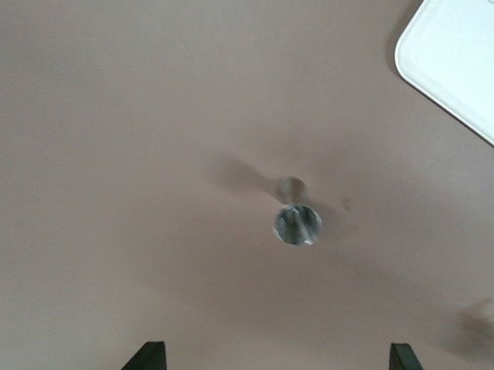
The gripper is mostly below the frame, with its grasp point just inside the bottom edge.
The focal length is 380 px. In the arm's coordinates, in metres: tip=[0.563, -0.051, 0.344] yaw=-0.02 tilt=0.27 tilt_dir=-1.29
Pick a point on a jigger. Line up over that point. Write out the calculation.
Jigger: pixel (295, 222)
Spot straight below the gripper: (270, 180)
Offset right in the picture ≈ 0.024 m
Offset up in the picture ≈ -0.022 m
Picture right, in the arm's axes = (cos(yaw), sin(yaw)) = (cos(-0.02), sin(-0.02)) = (1.000, -0.020)
Picture up, in the arm's axes = (-sin(yaw), cos(yaw)) = (0.020, 1.000)
Move = offset right * picture right + offset up * picture up = 0.024 * (1.000, -0.020) + (-0.022) * (0.020, 1.000) = (0.024, -0.022) m
New position = tip + move = (0.563, -0.051) + (0.024, -0.022) = (0.587, -0.073) m
Length of the move = sqrt(0.024^2 + (-0.022)^2) = 0.033 m
Already lined up (within 0.02 m)? 0.033 >= 0.02, so no
